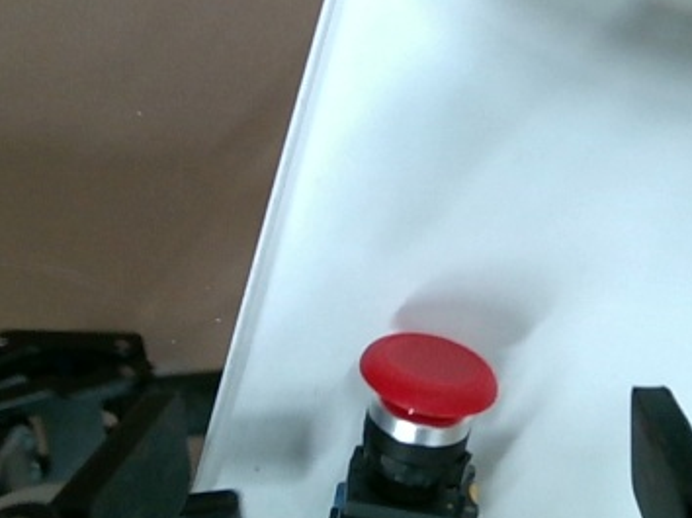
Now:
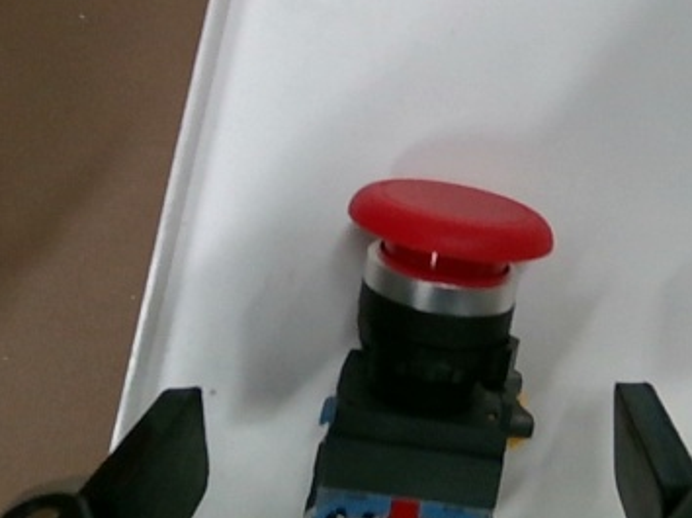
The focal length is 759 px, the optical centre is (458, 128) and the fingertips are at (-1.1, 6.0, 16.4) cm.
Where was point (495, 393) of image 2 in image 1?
[453, 489]
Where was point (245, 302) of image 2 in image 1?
[282, 409]
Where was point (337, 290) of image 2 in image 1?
[348, 403]
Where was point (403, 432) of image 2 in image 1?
out of view
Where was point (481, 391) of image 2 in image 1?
[444, 489]
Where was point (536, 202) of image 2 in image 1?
[490, 353]
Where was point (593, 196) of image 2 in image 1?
[531, 348]
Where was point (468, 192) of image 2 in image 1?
[443, 348]
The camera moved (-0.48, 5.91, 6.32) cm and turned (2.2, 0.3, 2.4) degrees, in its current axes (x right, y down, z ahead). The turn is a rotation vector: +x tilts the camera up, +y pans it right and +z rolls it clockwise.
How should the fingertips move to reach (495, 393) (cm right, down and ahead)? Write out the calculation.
Same point in image 1: (453, 489)
Lens distortion: small
Without the rotation = (453, 489) rotated by (-2.2, -0.3, -2.4) degrees = (465, 525)
Disparity in y = 525 − 393 = 132 px
Pixels from centre = 525 − 128 = 397 px
Depth = (focal length × move down − pixels from centre × move ahead) ÷ disparity = (759 × 5.91 − 397 × 6.32) ÷ 132 = (4485.69 − 2509.04) ÷ 132 = 1976.65 ÷ 132 = 15.0 cm
Right of the camera = (x − centre x) × depth ÷ focal length = (495 − 458) × 15.0 ÷ 759 = 0.7 cm
Down from the camera = (y − centre y) × depth ÷ focal length = (393 − 128) × 15.0 ÷ 759 = 5.2 cm
From the fingertips = (right, down, depth) − fingertips = (0.7, 5.2, 15.0) − (-1.1, 6.0, 16.4) = (1.8, -0.8, -1.4) cm
Would closing now pinch that exact spot? yes
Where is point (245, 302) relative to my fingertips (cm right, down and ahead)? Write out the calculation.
Same point in image 1: (282, 409)
Lens distortion: small
Without the rotation = (282, 409) rotated by (-2.2, -0.3, -2.4) degrees = (288, 450)
Disparity in y = 450 − 302 = 148 px
Pixels from centre = 450 − 128 = 322 px
Depth = (focal length × move down − pixels from centre × move ahead) ÷ disparity = (759 × 5.91 − 322 × 6.32) ÷ 148 = (4485.69 − 2035.04) ÷ 148 = 2450.65 ÷ 148 = 16.6 cm
Right of the camera = (x − centre x) × depth ÷ focal length = (245 − 458) × 16.6 ÷ 759 = -4.7 cm
Down from the camera = (y − centre y) × depth ÷ focal length = (302 − 128) × 16.6 ÷ 759 = 3.8 cm
From the fingertips = (right, down, depth) − fingertips = (-4.7, 3.8, 16.6) − (-1.1, 6.0, 16.4) = (-3.6, -2.2, 0.2) cm
Would closing now pinch that exact spot? no
